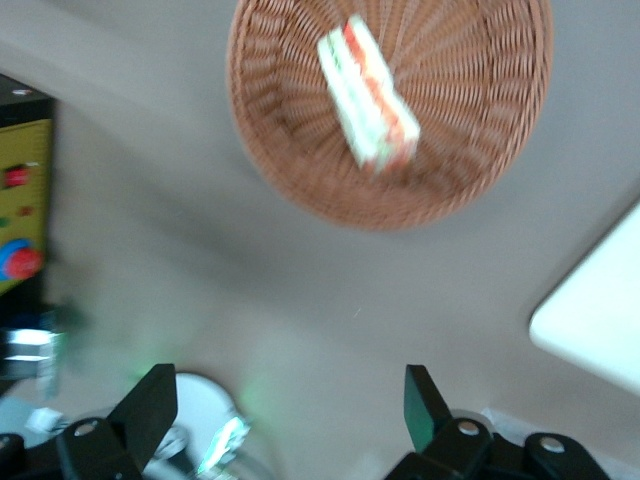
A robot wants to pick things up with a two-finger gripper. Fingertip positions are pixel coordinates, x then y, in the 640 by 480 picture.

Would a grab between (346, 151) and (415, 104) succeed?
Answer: Yes

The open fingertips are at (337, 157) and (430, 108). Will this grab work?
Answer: Yes

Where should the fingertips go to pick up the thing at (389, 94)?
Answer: [[327, 137], [418, 81]]

